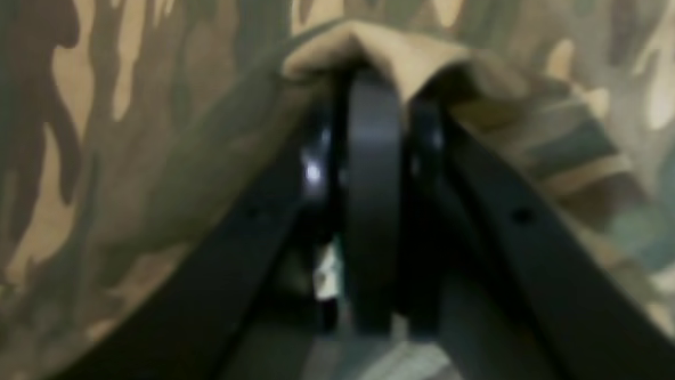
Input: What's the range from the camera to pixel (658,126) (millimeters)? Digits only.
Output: 162
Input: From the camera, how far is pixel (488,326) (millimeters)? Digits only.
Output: 78
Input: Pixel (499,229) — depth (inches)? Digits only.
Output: 3.1
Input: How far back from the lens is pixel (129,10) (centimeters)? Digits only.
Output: 19.7
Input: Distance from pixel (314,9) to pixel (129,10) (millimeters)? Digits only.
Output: 58
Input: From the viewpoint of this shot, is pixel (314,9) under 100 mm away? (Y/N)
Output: N.
